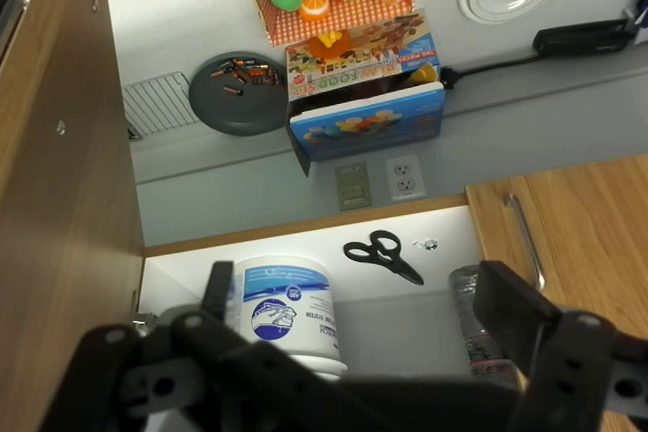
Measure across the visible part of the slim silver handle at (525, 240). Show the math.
Actual size ≈ 11.2 cm
Edge pixels: (509, 194), (542, 289)
Apparent size = √((542 − 509)² + (289 − 194)²) = 101 px
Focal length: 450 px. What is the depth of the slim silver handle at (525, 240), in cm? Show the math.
Depth = focal length × actual size ÷ apparent size = 450 × 11.2 ÷ 101 = 49.9 cm
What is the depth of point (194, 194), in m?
1.199
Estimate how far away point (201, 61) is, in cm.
104.3
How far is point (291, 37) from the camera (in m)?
0.868
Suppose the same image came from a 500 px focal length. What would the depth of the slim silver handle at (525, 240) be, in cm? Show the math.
Depth = focal length × actual size ÷ apparent size = 500 × 11.2 ÷ 101 = 55.4 cm
